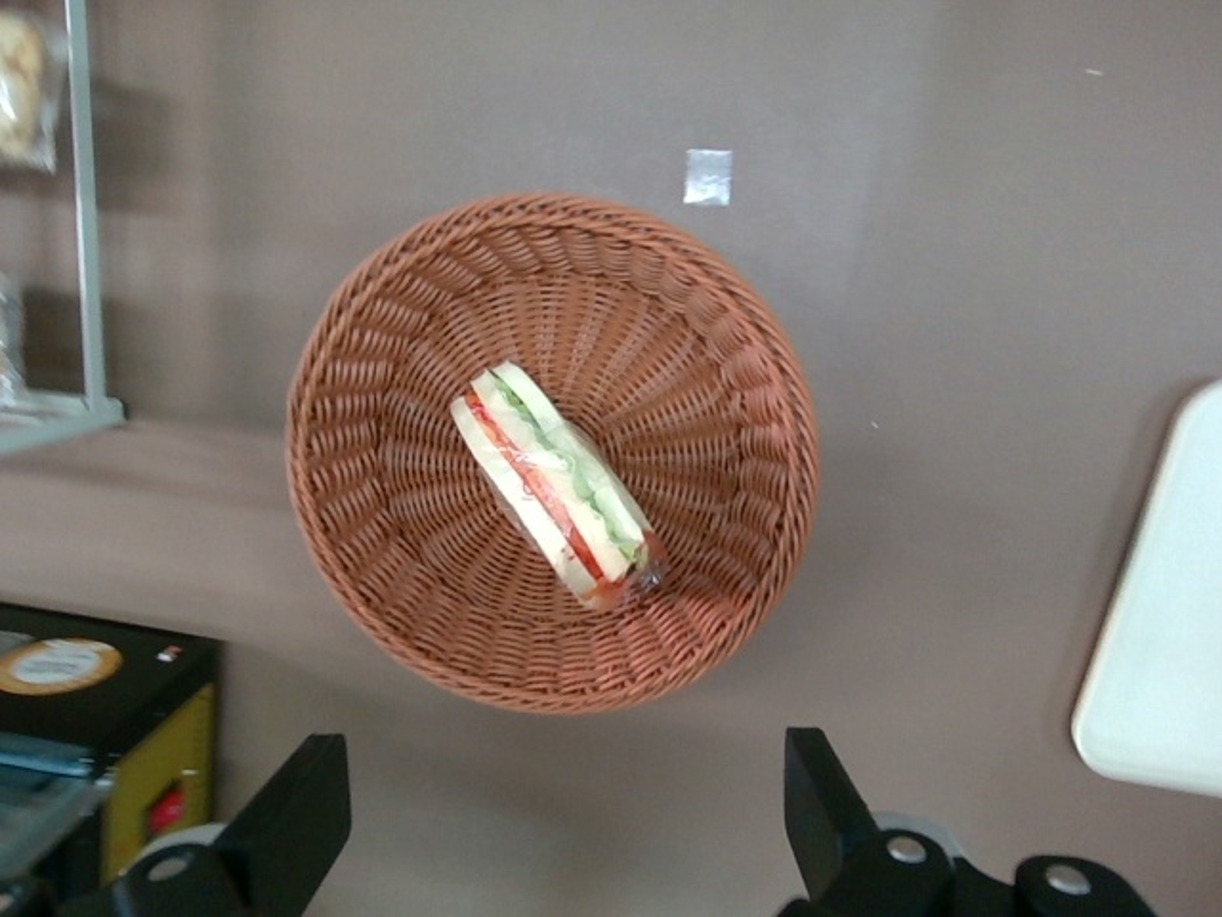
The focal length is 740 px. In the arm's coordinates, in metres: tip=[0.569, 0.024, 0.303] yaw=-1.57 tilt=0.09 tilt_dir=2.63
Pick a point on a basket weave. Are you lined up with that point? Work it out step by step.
Basket weave: pixel (652, 344)
Spot straight below the gripper: (608, 470)
Error right in the picture ~ 0.022 m
Error up in the picture ~ 0.056 m
Picture right, in the arm's axes = (cos(yaw), sin(yaw)) = (cos(-1.57), sin(-1.57)) = (0.001, -1.000)
Picture up, in the arm's axes = (-sin(yaw), cos(yaw)) = (1.000, 0.001)
Move = error right * picture right + error up * picture up = 0.022 * (0.001, -1.000) + 0.056 * (1.000, 0.001) = (0.056, -0.022) m
Goal = tip + move = (0.569, 0.024) + (0.056, -0.022) = (0.625, 0.002) m
Length of the move = sqrt(0.056**2 + (-0.022)**2) = 0.060 m
Lined up (within 0.02 m)? 0.060 >= 0.02, so no
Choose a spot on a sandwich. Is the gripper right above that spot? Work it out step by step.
Sandwich: pixel (562, 495)
Spot straight below the gripper: (608, 470)
Error right in the picture ~ -0.022 m
Error up in the picture ~ -0.010 m
Picture right, in the arm's axes = (cos(yaw), sin(yaw)) = (cos(-1.57), sin(-1.57)) = (0.001, -1.000)
Picture up, in the arm's axes = (-sin(yaw), cos(yaw)) = (1.000, 0.001)
Move = error right * picture right + error up * picture up = -0.022 * (0.001, -1.000) + (-0.010) * (1.000, 0.001) = (-0.010, 0.022) m
Goal = tip + move = (0.569, 0.024) + (-0.010, 0.022) = (0.559, 0.046) m
Length of the move = sqrt((-0.010)**2 + 0.022**2) = 0.024 m
Lined up (within 0.02 m)? 0.024 >= 0.02, so no
